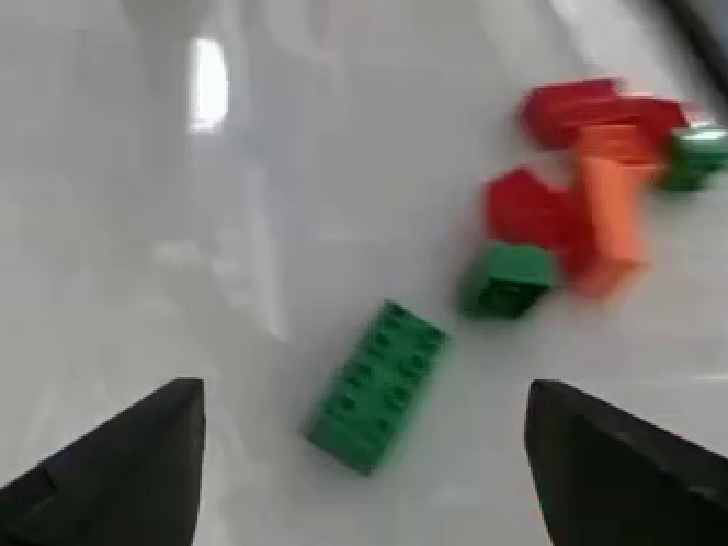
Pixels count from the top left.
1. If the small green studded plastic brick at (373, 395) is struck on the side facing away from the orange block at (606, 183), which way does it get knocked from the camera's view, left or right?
Right.
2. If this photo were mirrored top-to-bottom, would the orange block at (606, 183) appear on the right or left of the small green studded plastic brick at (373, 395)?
Right.
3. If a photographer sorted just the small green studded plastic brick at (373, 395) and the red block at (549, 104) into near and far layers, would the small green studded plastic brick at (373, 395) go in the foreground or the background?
The foreground.
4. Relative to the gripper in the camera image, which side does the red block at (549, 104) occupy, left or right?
Right.
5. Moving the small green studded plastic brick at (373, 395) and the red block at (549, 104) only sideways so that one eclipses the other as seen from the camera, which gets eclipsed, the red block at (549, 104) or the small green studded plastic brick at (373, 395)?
The red block.
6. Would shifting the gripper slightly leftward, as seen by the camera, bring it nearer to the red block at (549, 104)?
No.
